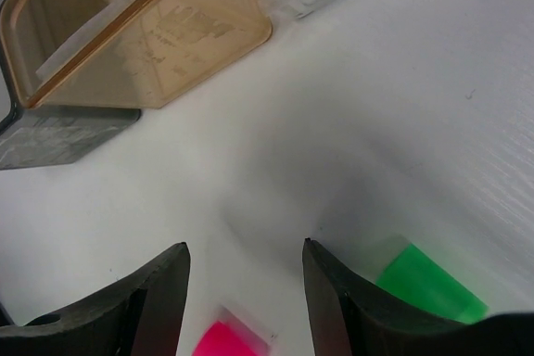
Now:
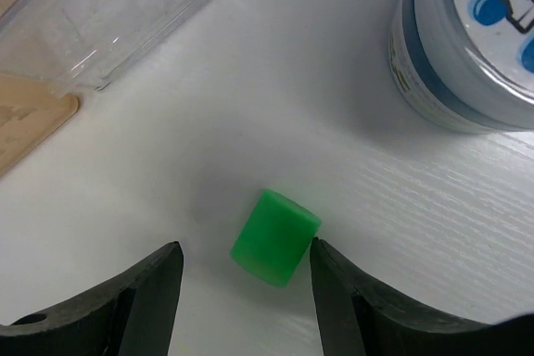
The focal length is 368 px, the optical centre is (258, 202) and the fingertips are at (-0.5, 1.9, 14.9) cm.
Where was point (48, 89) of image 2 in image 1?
[260, 2]
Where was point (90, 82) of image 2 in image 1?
[295, 6]
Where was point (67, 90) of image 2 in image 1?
[272, 9]
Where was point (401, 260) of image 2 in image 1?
out of view
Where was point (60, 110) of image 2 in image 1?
[251, 36]
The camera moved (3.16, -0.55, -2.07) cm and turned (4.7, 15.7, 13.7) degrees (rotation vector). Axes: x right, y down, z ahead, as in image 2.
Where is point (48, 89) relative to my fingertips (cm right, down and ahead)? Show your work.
Match in image 1: (260, 2)
Lens distortion: small
Corrected for the turn = (260, 2) rotated by (-4.7, -15.7, -13.7) degrees = (114, 47)
Parallax in x = 114 − 48 = 66 px
Pixels from centre = 114 − 258 = -144 px
Depth = (focal length × move right − pixels from centre × move ahead) ÷ parallax = (368 × 3.16 − (-144) × (-2.07)) ÷ 66 = (1162.88 − 298.08) ÷ 66 = 864.8 ÷ 66 = 13.1 cm
Right of the camera = (x − centre x) × depth ÷ focal length = (48 − 258) × 13.1 ÷ 368 = -7.5 cm
Down from the camera = (y − centre y) × depth ÷ focal length = (89 − 202) × 13.1 ÷ 368 = -4.0 cm
From the fingertips = (right, down, depth) − fingertips = (-7.5, -4.0, 13.1) − (-0.5, 1.9, 14.9) = (-7.0, -5.9, -1.8) cm
Between the fingers? no
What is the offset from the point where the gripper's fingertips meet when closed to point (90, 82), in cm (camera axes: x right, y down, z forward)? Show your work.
Match in image 1: (295, 6)
Lens distortion: small
Corrected for the turn = (295, 6) rotated by (-4.7, -15.7, -13.7) degrees = (151, 47)
Parallax in x = 151 − 90 = 61 px
Pixels from centre = 151 − 258 = -107 px
Depth = (focal length × move right − pixels from centre × move ahead) ÷ parallax = (368 × 3.16 − (-107) × (-2.07)) ÷ 61 = (1162.88 − 221.49) ÷ 61 = 941.39 ÷ 61 = 15.4 cm
Right of the camera = (x − centre x) × depth ÷ focal length = (90 − 258) × 15.4 ÷ 368 = -7.0 cm
Down from the camera = (y − centre y) × depth ÷ focal length = (82 − 202) × 15.4 ÷ 368 = -5.0 cm
From the fingertips = (right, down, depth) − fingertips = (-7.0, -5.0, 15.4) − (-0.5, 1.9, 14.9) = (-6.5, -6.9, 0.5) cm
Between the fingers? no
